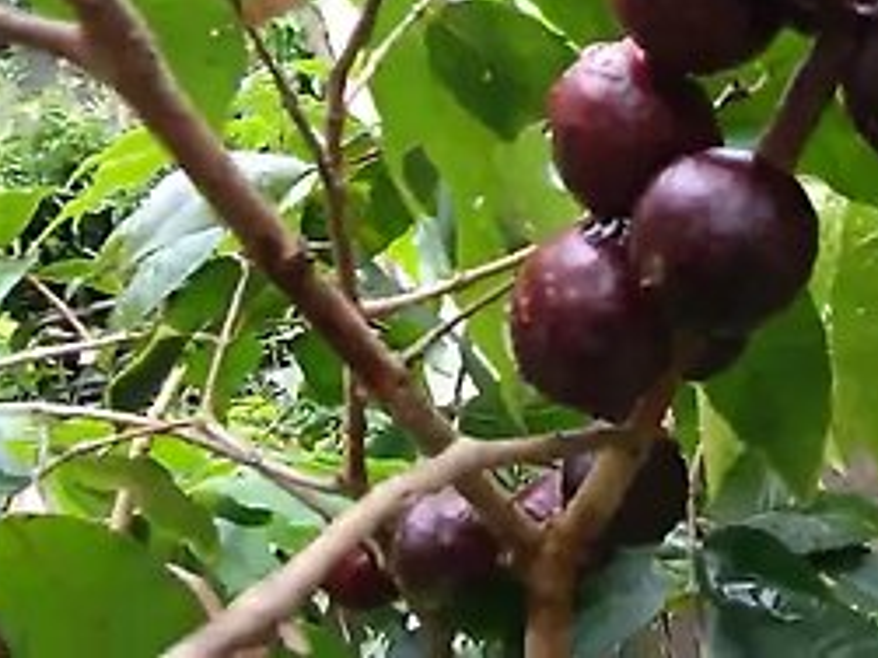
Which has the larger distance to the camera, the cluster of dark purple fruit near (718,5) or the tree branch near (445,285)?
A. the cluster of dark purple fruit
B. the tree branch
B. the tree branch
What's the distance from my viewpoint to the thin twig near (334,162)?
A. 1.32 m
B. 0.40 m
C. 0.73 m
B. 0.40 m
